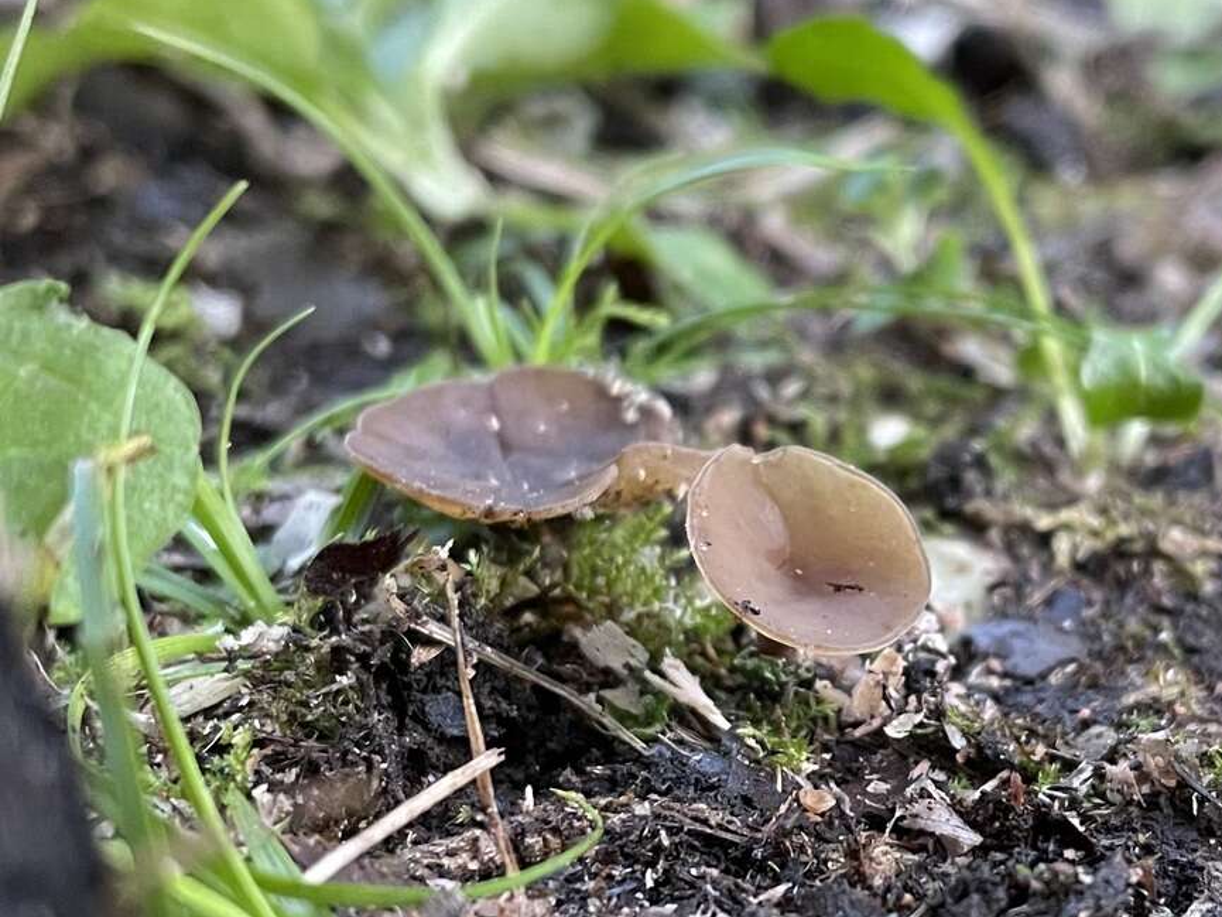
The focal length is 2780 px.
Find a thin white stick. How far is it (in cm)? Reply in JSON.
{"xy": [400, 817], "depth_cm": 11.9}
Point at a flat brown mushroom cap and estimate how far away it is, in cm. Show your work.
Location: (505, 441)
Endpoints: (349, 452), (670, 427)
Span in the image = √((670 − 349)² + (452 − 427)²) = 322 px
Physical span ≈ 1.5 cm
Depth = focal length × physical span ÷ span in the image = 2780 × 1.5 ÷ 322 = 13.0 cm
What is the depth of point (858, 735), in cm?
13.0
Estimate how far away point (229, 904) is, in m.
0.105
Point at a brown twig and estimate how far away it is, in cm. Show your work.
Location: (476, 721)
Endpoints: (447, 563), (507, 872)
Span in the image = √((507 − 447)² + (872 − 563)²) = 315 px
Physical span ≈ 1.4 cm
Depth = focal length × physical span ÷ span in the image = 2780 × 1.4 ÷ 315 = 12.4 cm
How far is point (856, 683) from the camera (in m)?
0.133
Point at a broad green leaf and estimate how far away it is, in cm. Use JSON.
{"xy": [267, 62], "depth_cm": 15.3}
